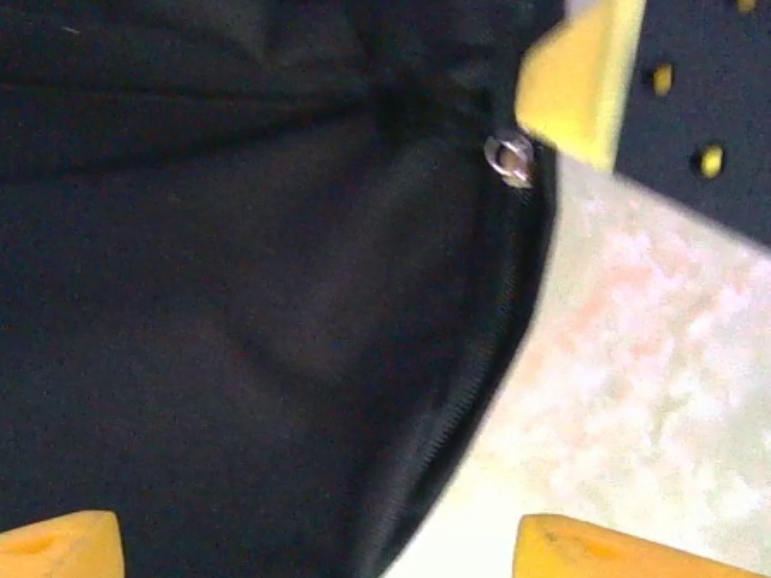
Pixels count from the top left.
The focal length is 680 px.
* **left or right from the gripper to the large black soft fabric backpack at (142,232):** left
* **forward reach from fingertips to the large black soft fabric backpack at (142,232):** 13.6 cm
